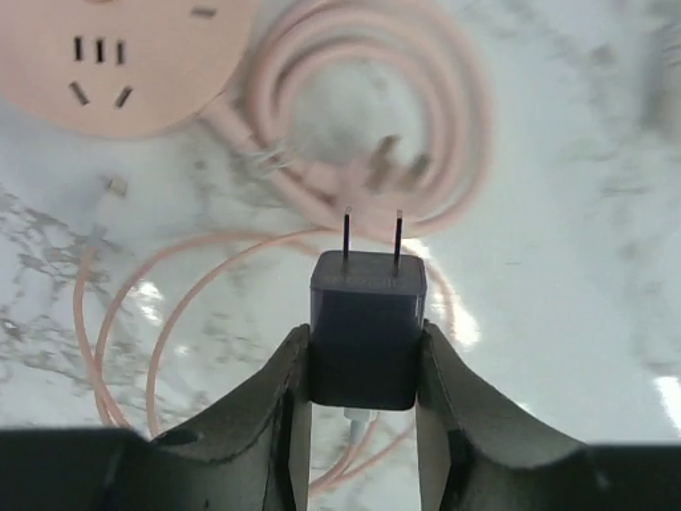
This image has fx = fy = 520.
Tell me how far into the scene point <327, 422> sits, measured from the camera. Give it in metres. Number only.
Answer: 0.257
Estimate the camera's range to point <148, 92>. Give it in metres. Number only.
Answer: 0.184
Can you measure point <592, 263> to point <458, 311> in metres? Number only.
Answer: 0.084
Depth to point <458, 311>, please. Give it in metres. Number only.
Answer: 0.263
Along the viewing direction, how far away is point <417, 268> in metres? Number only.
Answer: 0.135
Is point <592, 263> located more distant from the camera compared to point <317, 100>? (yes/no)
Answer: yes
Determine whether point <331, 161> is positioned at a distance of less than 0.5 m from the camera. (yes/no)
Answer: yes
